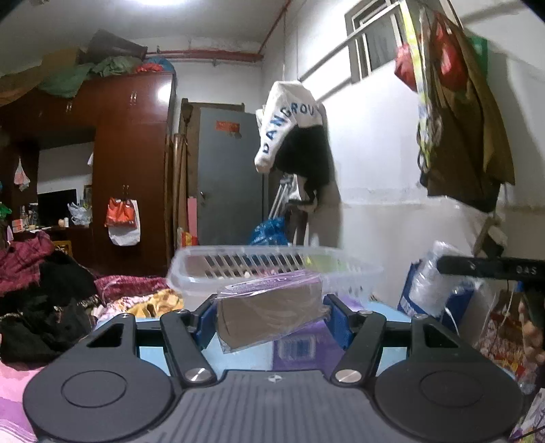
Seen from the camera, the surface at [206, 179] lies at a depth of 2621 millimetres.
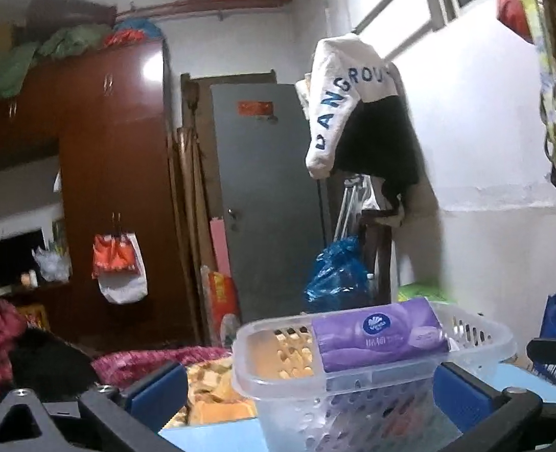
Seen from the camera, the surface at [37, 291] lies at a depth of 2316 millimetres.
